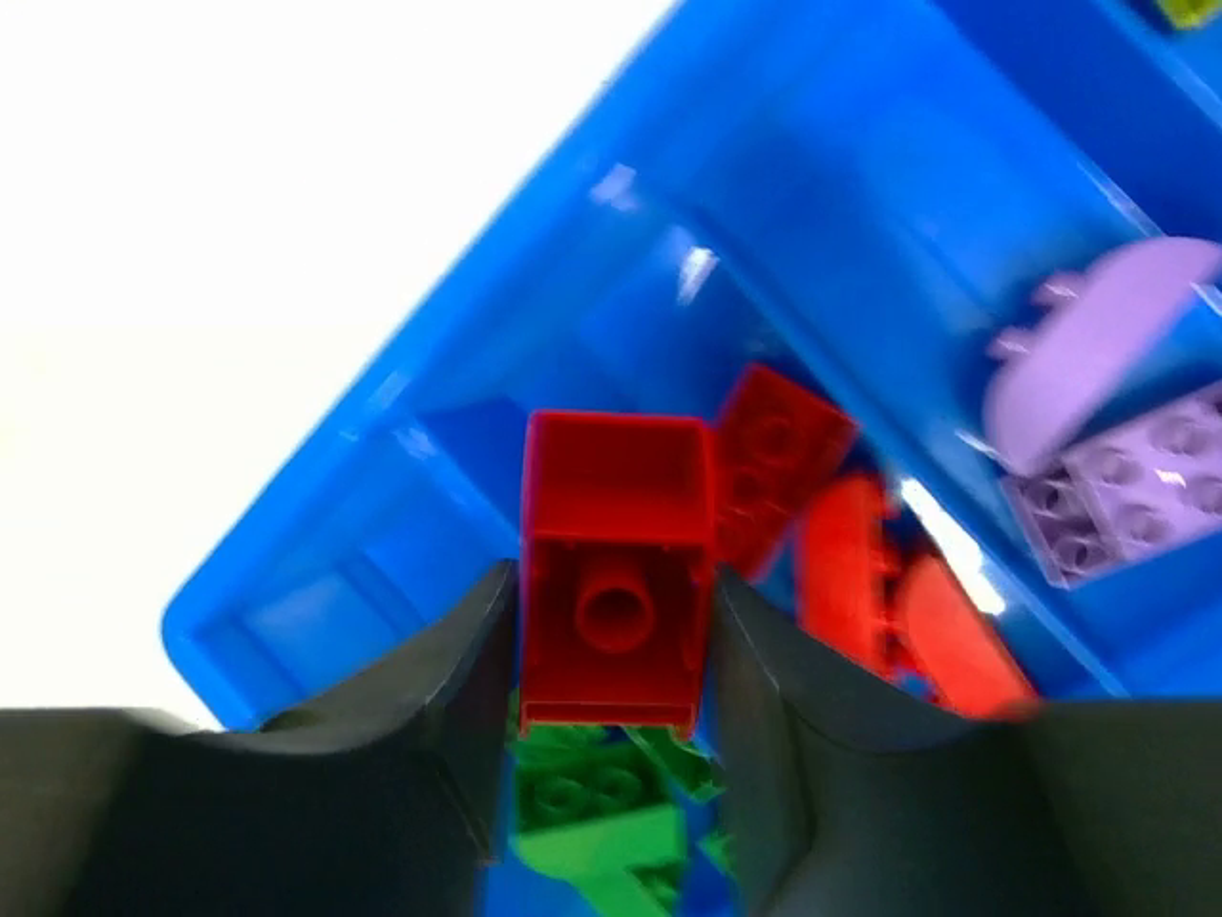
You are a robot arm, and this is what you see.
grip width for the green square plastic brick at (596, 812): 0.045 meters.
larger camera distance the purple lego at (1131, 495) or the green square plastic brick at (596, 812): The green square plastic brick.
